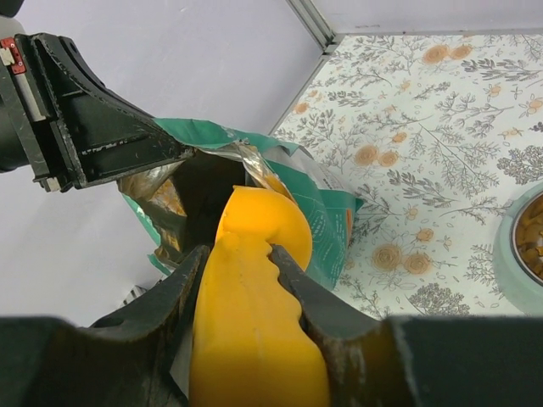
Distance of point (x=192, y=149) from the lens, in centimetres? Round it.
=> 26
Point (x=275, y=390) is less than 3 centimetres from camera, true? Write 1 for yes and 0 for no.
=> 0
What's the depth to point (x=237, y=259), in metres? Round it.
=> 0.12
